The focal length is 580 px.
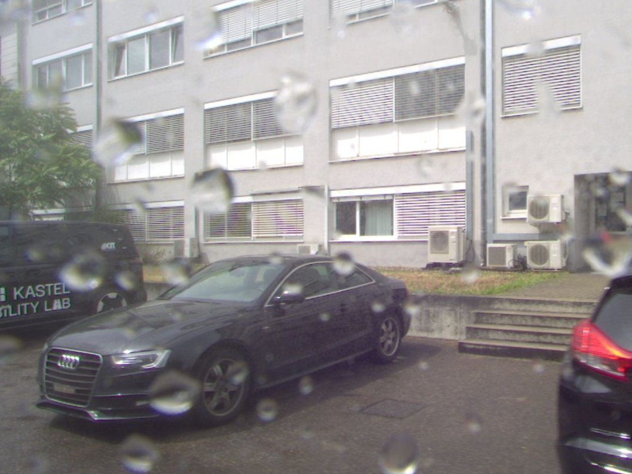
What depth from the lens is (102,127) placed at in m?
23.6

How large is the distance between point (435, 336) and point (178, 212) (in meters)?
16.2

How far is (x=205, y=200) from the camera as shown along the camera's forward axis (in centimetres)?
2011

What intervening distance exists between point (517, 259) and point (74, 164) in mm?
14157

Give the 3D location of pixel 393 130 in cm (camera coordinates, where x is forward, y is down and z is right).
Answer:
(1568, -281, 216)

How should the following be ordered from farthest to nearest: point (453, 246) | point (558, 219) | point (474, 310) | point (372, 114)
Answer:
point (372, 114), point (453, 246), point (558, 219), point (474, 310)

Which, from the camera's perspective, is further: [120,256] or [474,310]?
[120,256]

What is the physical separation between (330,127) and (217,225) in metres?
6.66

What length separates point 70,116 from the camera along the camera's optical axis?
2195cm

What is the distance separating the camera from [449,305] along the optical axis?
8.51m

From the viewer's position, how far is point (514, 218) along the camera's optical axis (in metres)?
13.3

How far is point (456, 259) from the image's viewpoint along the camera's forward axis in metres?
13.8

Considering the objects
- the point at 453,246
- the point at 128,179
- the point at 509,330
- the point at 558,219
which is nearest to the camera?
the point at 509,330

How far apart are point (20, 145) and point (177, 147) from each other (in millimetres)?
4650

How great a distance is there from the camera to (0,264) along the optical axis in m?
9.50

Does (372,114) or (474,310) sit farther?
(372,114)

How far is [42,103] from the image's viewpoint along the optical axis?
73.1 feet

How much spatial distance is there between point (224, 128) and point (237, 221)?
12.1 feet

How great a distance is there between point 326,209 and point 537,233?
20.4 feet

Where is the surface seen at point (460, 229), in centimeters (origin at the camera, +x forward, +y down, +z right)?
(1382, -16, 355)

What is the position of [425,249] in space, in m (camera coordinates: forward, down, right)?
(14.87, 0.31, 2.88)

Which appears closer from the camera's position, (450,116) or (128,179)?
(450,116)

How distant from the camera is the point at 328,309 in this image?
6.30 metres
